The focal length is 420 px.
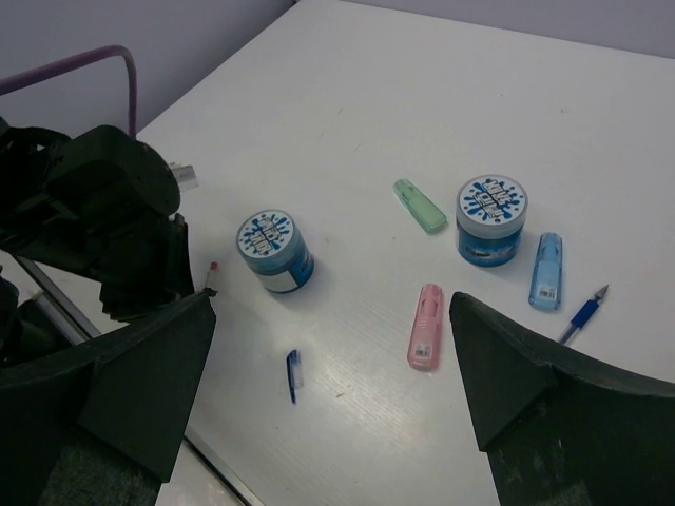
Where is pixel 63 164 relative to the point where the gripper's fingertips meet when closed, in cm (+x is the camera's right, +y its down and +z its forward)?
(-17.7, -7.4, 11.5)

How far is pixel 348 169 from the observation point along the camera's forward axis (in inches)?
21.29

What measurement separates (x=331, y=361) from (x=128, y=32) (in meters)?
0.64

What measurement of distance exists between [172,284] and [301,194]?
0.702ft

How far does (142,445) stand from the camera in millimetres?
100

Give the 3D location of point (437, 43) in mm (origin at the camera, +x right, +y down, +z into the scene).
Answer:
(145, -330, 658)

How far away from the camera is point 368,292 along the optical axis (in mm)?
435

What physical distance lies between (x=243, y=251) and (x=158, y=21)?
1.751 feet

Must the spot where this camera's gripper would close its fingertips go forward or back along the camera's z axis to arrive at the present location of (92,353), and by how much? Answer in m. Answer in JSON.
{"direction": "back", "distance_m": 0.060}

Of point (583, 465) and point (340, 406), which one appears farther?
point (340, 406)

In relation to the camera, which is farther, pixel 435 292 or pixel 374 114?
pixel 374 114

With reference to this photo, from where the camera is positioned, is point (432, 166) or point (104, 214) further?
point (432, 166)

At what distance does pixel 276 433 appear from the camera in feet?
1.23

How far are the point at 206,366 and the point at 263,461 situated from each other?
4.55 inches

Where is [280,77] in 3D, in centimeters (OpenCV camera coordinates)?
(-11.3, -29.2, 69.7)

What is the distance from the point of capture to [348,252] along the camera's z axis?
0.47 meters

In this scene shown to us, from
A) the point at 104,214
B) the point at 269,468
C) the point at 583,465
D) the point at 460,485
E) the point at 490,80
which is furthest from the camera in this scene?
the point at 490,80

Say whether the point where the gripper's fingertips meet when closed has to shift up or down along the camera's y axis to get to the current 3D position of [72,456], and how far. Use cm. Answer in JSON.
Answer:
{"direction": "down", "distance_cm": 1.9}

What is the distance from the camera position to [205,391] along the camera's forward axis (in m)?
0.41

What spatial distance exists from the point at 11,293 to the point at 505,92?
622mm

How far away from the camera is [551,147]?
1.611ft

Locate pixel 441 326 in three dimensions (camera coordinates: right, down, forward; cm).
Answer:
(9.0, 7.3, 39.5)

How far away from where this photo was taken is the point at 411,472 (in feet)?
1.10

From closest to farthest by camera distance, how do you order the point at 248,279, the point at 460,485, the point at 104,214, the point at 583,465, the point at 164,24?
the point at 583,465
the point at 104,214
the point at 460,485
the point at 248,279
the point at 164,24

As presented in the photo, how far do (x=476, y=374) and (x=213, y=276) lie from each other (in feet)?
1.36

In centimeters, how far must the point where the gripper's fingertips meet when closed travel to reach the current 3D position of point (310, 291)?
30.4

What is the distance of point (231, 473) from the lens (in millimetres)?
363
